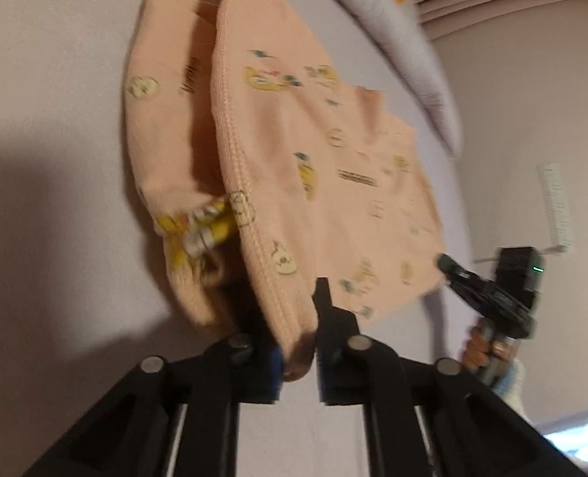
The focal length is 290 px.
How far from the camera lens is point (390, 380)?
0.063 m

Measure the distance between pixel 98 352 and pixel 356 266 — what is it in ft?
0.486

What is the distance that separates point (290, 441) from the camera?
119mm

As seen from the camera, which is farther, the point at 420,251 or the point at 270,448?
the point at 420,251

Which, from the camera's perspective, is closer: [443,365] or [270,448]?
[443,365]

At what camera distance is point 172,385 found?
0.066m

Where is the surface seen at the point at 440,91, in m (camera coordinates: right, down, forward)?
(0.306, -0.303, 0.492)

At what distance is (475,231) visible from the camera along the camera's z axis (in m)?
0.983

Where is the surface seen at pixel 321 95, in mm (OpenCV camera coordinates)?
(18, -96, 178)

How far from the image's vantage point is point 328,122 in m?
0.178

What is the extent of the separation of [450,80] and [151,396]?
1.435m

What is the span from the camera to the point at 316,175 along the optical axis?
0.154 meters

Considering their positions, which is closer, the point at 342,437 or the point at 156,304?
the point at 156,304

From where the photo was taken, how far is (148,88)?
8.5 centimetres

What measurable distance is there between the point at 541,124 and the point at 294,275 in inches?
52.53

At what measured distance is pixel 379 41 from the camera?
1.131 feet

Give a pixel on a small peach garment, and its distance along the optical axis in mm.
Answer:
[306,152], 150 mm

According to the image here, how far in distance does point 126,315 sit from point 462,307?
1.849 feet

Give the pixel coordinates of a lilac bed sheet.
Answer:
(49,95)
